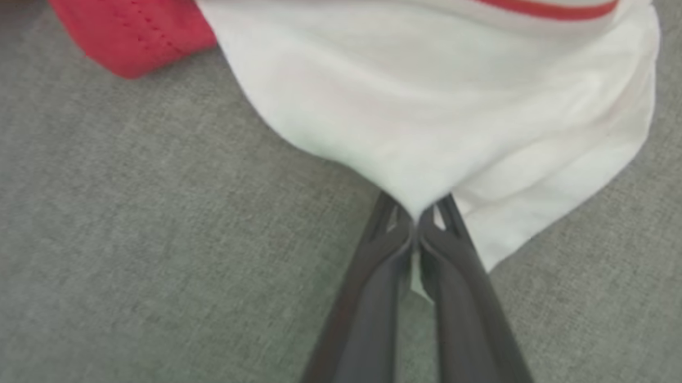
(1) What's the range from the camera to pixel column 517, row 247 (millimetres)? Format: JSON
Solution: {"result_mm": 112}
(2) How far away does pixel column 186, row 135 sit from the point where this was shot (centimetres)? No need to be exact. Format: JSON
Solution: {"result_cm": 12}
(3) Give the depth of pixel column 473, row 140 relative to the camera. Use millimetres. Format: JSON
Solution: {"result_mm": 99}
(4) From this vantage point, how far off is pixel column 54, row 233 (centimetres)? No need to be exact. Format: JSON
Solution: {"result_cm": 13}
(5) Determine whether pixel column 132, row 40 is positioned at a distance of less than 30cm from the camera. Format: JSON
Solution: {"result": true}
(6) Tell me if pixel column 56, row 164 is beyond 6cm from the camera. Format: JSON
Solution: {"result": true}
